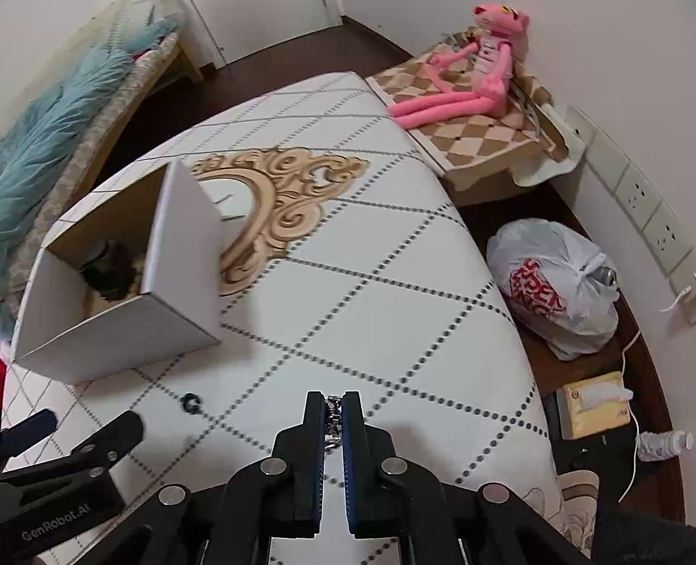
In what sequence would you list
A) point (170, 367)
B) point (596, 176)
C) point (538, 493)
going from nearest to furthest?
point (538, 493) < point (170, 367) < point (596, 176)

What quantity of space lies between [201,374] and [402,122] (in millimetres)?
622

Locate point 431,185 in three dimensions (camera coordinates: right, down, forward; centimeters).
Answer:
(6.0, -7.1, 22.5)

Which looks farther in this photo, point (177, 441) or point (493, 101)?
point (493, 101)

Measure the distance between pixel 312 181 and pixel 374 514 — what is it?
23.8 centimetres

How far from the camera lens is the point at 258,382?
0.178m

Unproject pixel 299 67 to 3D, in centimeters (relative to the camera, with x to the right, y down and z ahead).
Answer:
(-24.2, -116.5, 147.3)

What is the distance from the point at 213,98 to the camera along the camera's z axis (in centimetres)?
152.9

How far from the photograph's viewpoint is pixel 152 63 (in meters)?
1.066

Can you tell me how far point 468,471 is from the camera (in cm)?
13.0

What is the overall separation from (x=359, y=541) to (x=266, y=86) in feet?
5.781

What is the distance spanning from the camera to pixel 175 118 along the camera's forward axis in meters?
1.536

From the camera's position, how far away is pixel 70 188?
563 mm

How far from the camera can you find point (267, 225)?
239mm

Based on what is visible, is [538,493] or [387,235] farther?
[387,235]

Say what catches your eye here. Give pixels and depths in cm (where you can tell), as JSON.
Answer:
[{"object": "tissue box", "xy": [596, 403], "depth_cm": 39.8}, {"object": "pink plush toy", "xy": [473, 73]}, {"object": "blue blanket", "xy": [31, 169]}, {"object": "silver chain", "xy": [333, 424]}, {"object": "white plastic bag", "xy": [558, 286], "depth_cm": 42.3}]

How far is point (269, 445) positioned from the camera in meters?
0.157

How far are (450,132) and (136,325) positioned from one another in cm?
63.7
